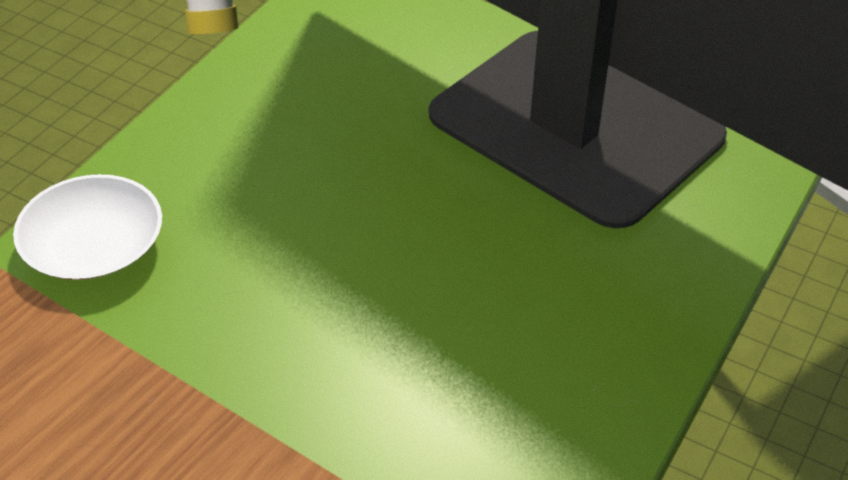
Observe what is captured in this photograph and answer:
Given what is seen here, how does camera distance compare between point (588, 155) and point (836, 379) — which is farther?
point (836, 379)

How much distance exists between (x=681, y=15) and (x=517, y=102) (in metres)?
0.203

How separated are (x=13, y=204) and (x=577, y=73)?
53.44 inches

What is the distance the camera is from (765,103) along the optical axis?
955 millimetres

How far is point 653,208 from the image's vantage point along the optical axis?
3.438 feet

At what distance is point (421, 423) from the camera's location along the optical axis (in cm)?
90.1

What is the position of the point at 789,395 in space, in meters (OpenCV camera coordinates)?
(0.530, 0.226, 1.871)

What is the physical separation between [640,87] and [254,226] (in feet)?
1.206

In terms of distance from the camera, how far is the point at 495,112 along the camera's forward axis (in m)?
1.118

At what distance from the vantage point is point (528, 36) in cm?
119.3

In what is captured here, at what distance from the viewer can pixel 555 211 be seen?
41.26 inches

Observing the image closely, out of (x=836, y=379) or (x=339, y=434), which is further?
(x=836, y=379)

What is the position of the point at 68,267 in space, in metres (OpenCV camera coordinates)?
(-0.274, 0.021, 0.994)

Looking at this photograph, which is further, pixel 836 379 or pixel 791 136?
pixel 836 379

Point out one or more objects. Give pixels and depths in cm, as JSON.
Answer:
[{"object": "bowl", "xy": [87, 227], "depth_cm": 102.5}]

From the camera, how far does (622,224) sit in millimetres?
1030

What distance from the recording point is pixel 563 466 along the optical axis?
2.877 feet

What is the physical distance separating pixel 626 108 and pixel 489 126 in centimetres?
12.3
